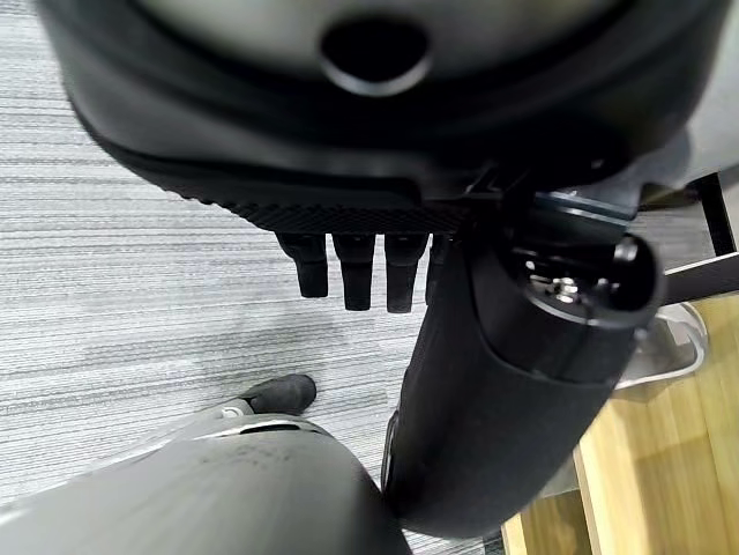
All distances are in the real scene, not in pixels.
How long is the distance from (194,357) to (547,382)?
573 millimetres

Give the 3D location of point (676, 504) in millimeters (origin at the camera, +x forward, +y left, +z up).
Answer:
(397, -335, -245)

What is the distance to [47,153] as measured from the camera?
0.51 metres

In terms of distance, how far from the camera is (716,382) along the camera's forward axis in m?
0.43

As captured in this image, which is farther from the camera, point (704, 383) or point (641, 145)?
point (704, 383)

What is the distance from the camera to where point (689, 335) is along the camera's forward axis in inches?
14.81

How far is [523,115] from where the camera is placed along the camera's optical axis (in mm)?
48

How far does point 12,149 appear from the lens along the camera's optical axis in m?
0.50

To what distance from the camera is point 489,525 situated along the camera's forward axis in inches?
3.20

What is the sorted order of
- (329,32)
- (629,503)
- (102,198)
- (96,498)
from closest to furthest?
(329,32) → (96,498) → (629,503) → (102,198)

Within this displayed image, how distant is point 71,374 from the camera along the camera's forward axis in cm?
49.1

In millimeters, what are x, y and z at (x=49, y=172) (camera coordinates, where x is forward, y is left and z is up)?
(507, 492, 173)

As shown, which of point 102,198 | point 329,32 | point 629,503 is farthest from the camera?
point 102,198

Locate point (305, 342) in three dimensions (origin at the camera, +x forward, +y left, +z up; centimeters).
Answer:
(56.9, 13.0, -8.4)

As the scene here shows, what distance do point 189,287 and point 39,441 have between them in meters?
0.28

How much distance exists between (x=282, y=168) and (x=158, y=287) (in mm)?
572

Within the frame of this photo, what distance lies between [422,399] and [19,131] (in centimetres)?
73.8

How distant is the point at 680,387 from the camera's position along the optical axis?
1.375 feet

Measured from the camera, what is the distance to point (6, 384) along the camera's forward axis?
1.541 ft

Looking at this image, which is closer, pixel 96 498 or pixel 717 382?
pixel 96 498

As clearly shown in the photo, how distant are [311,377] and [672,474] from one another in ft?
1.60

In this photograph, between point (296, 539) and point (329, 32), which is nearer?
point (329, 32)

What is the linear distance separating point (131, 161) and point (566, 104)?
0.07 m
